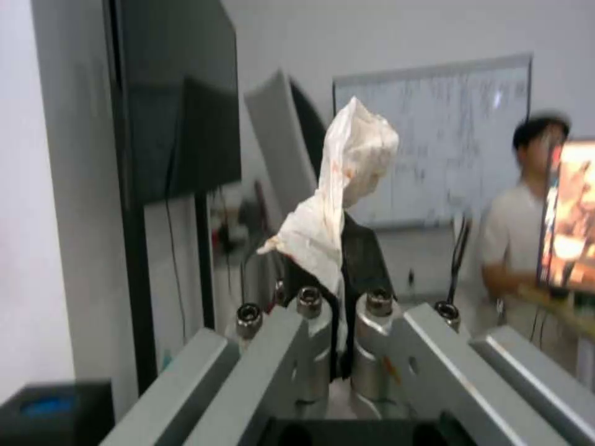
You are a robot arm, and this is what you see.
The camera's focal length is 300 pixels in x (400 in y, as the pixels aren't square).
Q1. At what distance from the camera does the spot at [276, 137] appear?
A1. Roughly 5.1 ft.

Q2. Verify: the spot at [113, 417] has smaller depth from the camera than the spot at [429, 157]. Reply YES or NO.
A2. YES

Q3. How far into the scene is the spot at [313, 85], counting from the camera?
A3. Looks like 7.7 ft.

